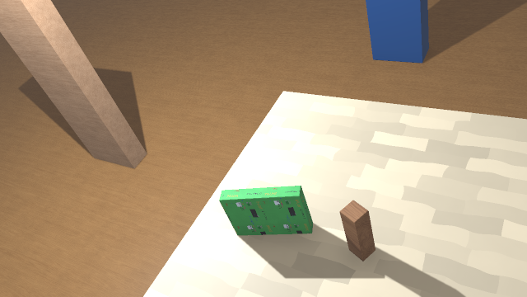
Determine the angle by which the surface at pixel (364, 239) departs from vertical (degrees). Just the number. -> 0
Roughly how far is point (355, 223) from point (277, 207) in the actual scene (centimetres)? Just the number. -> 14.6
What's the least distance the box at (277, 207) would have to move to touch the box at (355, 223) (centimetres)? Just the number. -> 7.4
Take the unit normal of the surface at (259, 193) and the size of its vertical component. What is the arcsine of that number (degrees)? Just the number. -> 89
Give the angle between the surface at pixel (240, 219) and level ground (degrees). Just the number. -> 90
